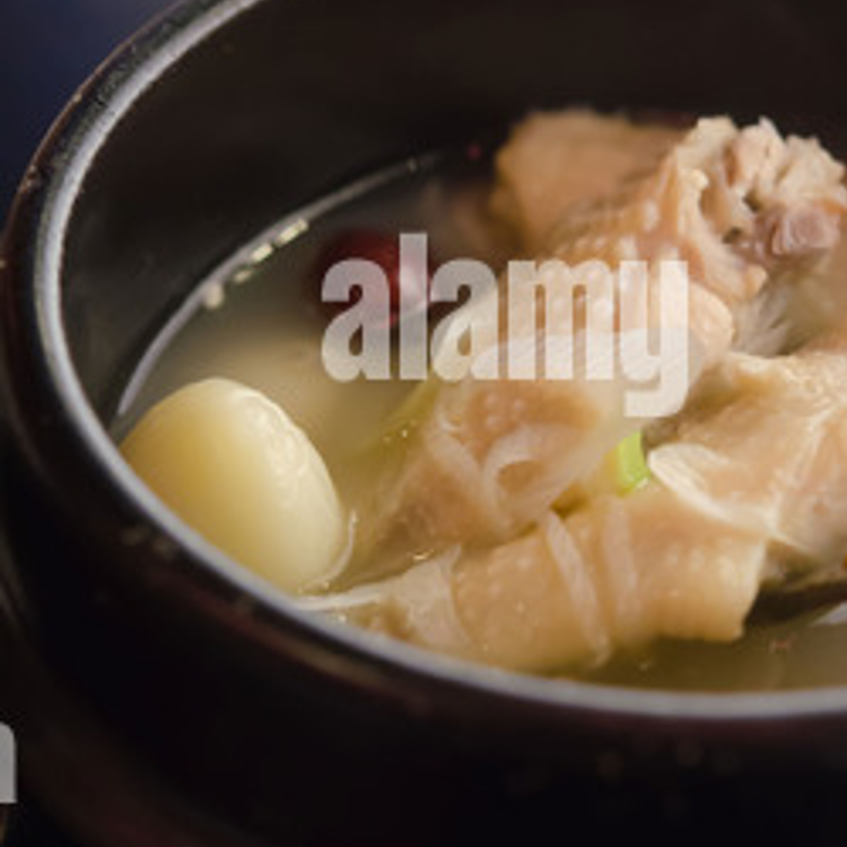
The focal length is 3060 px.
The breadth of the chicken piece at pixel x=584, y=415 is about four centimetres.
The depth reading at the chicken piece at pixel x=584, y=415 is thirty-eight centimetres.
